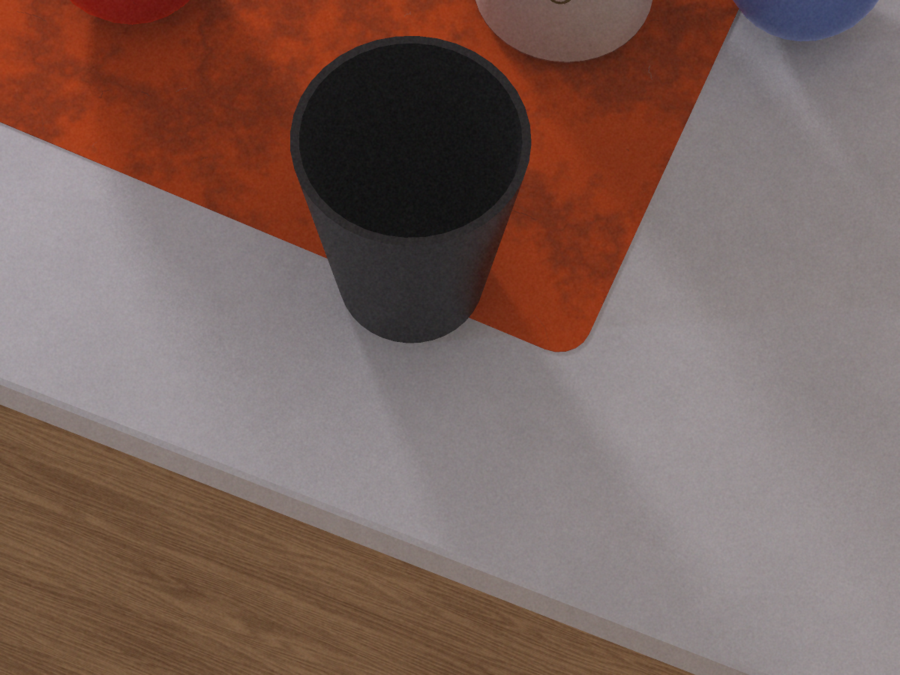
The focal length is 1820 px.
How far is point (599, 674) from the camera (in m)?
1.585
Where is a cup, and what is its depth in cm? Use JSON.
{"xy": [410, 176], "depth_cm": 68.5}
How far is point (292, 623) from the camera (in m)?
1.598
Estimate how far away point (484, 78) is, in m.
0.619
